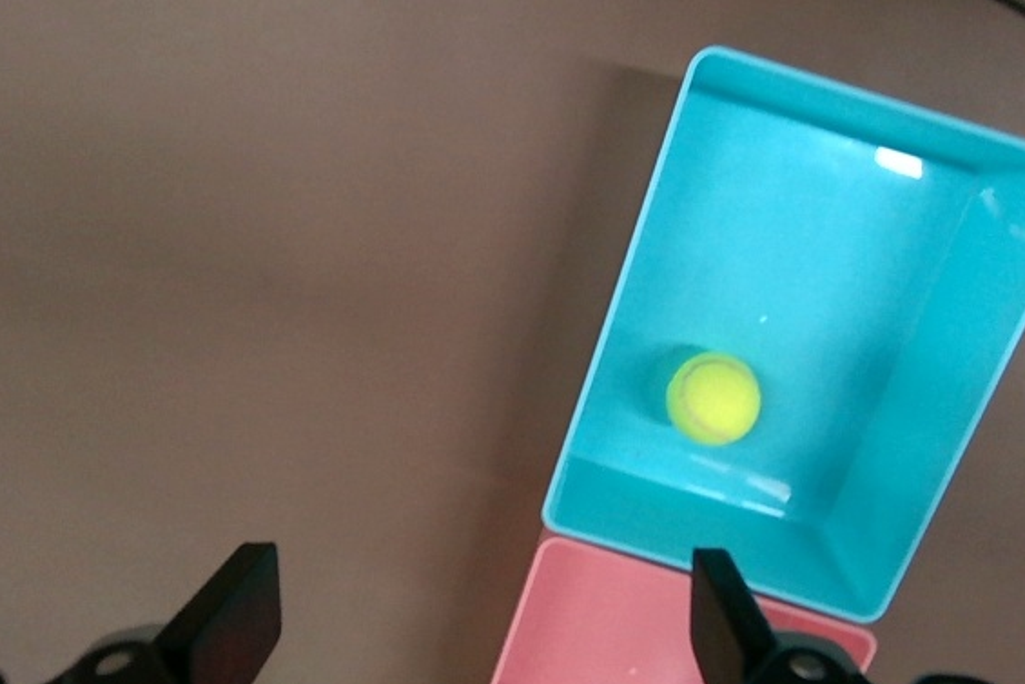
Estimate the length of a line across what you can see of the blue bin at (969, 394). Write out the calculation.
True span ≈ 24.9 cm
Edge pixels: (621, 279), (987, 400)
Span in the image = √((987 − 621)² + (400 − 279)²) = 385 px
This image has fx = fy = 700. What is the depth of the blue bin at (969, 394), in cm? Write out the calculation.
Distance from the camera = focal length × true span / span in the image = 700 × 24.9 / 385 = 45.3 cm
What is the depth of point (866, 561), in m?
0.491
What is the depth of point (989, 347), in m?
0.434
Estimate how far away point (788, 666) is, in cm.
10.5
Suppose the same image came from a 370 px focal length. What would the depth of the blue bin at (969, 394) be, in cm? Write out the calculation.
Distance from the camera = focal length × true span / span in the image = 370 × 24.9 / 385 = 23.9 cm
